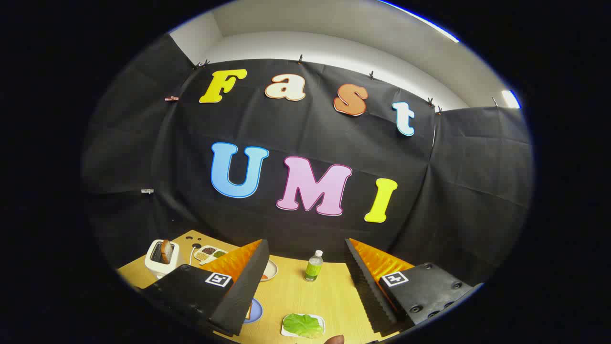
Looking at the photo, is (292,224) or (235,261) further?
(292,224)

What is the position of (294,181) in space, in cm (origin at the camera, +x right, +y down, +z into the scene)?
(-8.2, 1.8, 81.6)

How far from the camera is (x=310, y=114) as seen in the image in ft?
2.725

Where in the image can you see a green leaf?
[302,325]

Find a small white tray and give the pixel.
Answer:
[321, 321]

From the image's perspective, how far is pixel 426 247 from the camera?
2.567ft

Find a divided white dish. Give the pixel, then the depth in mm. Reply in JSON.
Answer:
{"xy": [210, 252], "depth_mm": 601}

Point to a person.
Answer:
[334,339]

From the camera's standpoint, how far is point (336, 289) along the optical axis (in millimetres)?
516

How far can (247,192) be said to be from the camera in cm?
79.8

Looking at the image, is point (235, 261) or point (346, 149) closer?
point (235, 261)

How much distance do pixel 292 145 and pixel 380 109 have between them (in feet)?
2.124

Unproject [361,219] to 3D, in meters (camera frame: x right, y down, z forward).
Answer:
(0.308, 0.282, 0.869)

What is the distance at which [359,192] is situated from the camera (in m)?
0.860

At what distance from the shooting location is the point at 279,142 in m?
0.809

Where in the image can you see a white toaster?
(161, 260)

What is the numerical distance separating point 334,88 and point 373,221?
39.84 inches

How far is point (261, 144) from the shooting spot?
0.800 metres

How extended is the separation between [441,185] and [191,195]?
167.4 cm

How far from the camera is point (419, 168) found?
2.942 ft

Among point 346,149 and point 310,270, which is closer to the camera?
point 310,270

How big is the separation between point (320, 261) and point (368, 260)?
566mm

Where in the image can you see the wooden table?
[329, 296]
